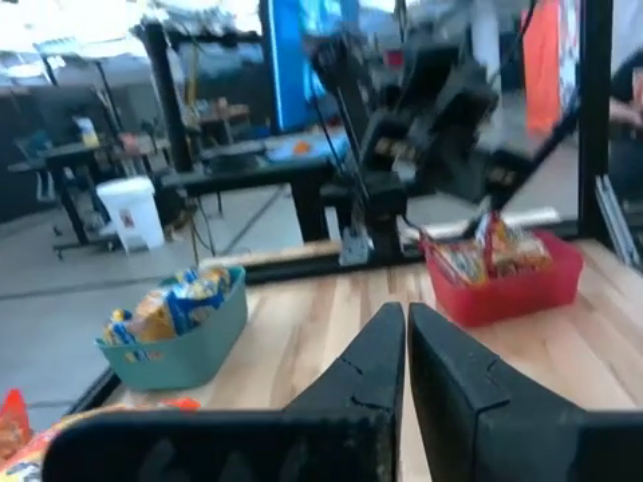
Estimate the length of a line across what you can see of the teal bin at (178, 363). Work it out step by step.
True size ≈ 18.5 cm
Edge pixels: (121, 379), (247, 308)
Size in the image = sqrt((247 - 121)^2 + (379 - 308)^2) = 145 px
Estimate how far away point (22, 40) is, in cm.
418.9
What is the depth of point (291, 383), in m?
0.510
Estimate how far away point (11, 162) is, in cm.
445.0
